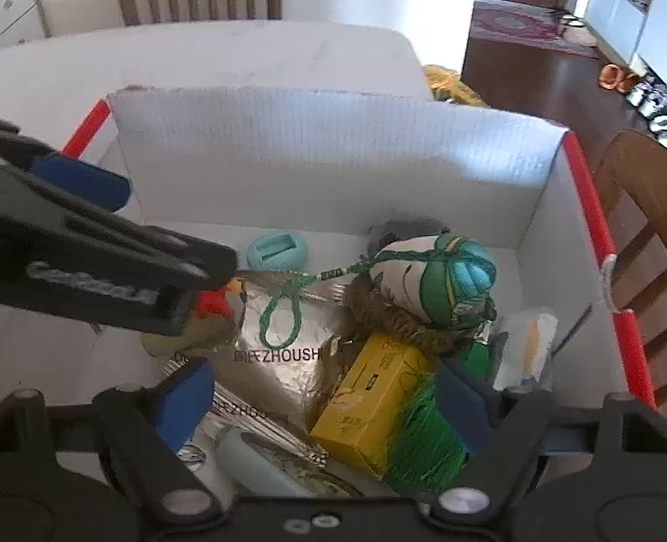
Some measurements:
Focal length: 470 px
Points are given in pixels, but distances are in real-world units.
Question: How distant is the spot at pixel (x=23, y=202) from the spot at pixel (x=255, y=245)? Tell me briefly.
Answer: 20.2 cm or so.

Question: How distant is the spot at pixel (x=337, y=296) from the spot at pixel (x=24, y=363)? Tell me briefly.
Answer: 17.0 cm or so.

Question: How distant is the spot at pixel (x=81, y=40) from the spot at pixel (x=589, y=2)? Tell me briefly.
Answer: 287.6 cm or so.

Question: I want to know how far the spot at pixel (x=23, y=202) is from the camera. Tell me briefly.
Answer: 9.1 cm from the camera.

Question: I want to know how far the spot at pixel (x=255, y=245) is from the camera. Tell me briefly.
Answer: Roughly 29.1 cm from the viewpoint.

